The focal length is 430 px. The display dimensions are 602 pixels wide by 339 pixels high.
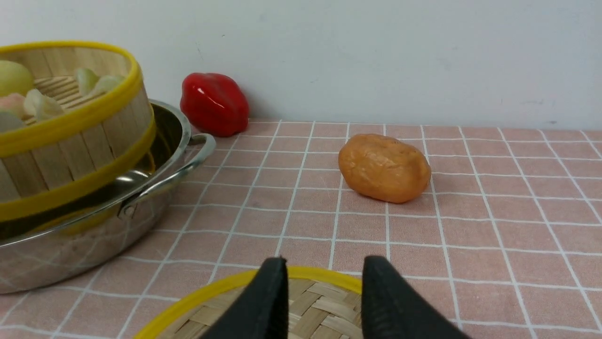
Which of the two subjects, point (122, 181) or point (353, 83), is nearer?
point (122, 181)

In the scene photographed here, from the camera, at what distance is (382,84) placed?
53.7 centimetres

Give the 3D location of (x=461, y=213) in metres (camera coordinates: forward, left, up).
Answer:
(0.397, -0.141, -0.034)

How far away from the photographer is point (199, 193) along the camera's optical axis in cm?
44.0

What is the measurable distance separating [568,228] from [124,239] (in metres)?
0.378

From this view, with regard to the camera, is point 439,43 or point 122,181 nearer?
point 122,181

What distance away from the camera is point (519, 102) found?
0.522 m

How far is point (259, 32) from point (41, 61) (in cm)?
23.6

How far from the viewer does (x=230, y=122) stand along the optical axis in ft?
1.714

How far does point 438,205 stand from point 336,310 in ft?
0.564

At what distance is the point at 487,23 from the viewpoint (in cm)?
47.6

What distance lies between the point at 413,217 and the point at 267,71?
27.8 cm

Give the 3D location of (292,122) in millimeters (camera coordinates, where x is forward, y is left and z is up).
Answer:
(566, 23, 73)

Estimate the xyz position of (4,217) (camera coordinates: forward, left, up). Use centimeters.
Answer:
(28.7, 20.5, -2.7)

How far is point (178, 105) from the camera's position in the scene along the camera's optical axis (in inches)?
23.58

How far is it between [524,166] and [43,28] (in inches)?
24.52

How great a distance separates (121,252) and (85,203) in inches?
2.57

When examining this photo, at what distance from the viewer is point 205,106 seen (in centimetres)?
51.2

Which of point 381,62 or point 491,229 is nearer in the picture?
point 491,229

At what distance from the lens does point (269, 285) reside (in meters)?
0.097

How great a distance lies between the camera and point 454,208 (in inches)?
15.94
